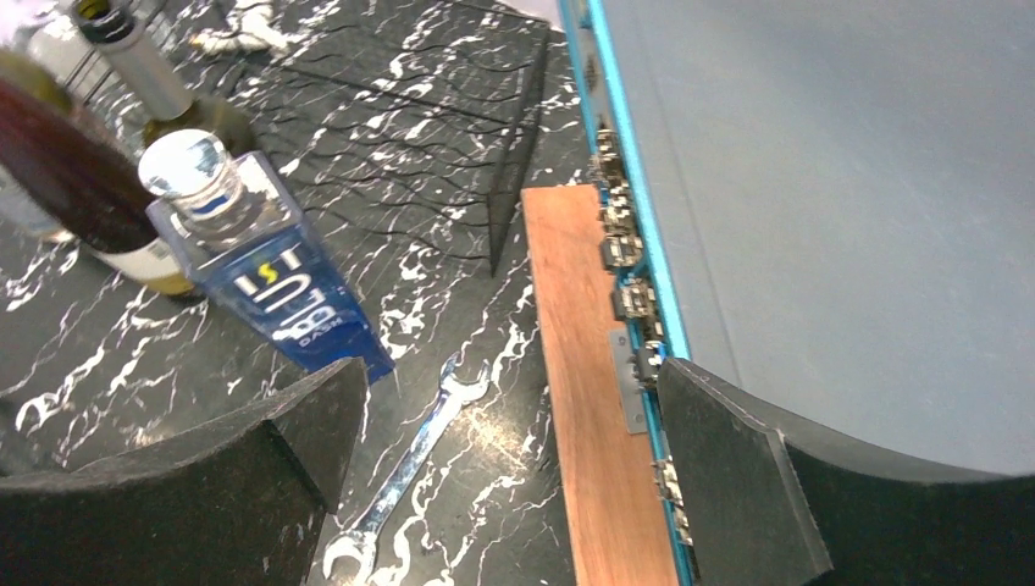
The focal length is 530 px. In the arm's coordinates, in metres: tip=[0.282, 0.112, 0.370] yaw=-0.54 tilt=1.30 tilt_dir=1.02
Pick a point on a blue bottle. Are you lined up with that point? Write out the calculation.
Blue bottle: at (263, 276)
Going straight down, the gripper lands at: (496, 484)
Offset right in the image ~ -0.123 m
Offset up in the image ~ 0.078 m
Image right, in the arm's axes = (cos(yaw), sin(yaw)) = (cos(-0.54), sin(-0.54)) = (0.858, -0.514)
Image up, in the arm's axes = (-sin(yaw), cos(yaw)) = (0.514, 0.858)
Move = offset right * image right + offset up * image up = -0.123 * (0.858, -0.514) + 0.078 * (0.514, 0.858) = (-0.065, 0.130) m
Target = tip + move = (0.282, 0.112) + (-0.065, 0.130) = (0.217, 0.242) m
Length of the move = sqrt((-0.065)**2 + 0.130**2) = 0.145 m
Lined up (within 0.02 m)? 0.145 >= 0.02, so no
